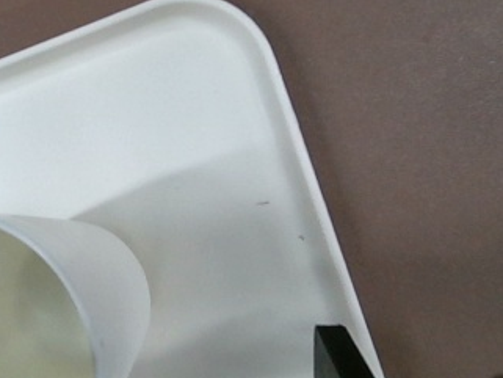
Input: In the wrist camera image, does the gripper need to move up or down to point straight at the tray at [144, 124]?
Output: up
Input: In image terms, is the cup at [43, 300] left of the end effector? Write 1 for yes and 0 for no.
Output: 1
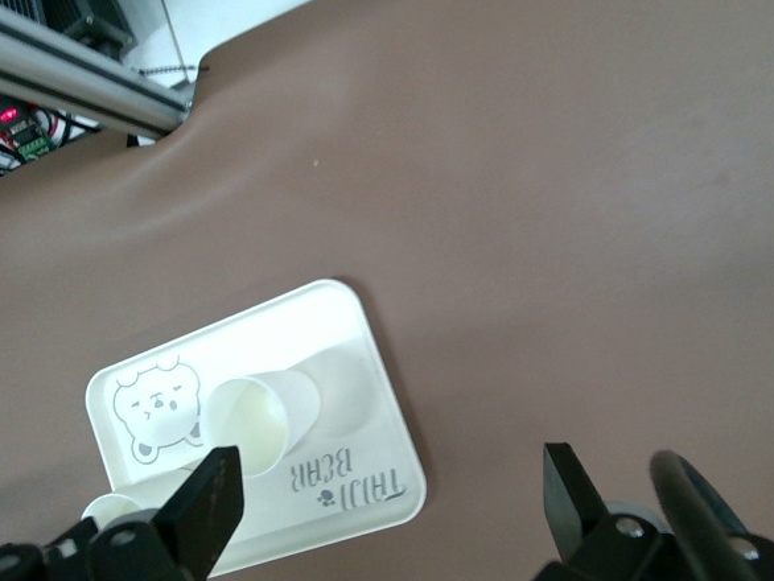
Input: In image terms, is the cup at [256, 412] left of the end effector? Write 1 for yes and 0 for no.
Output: 1
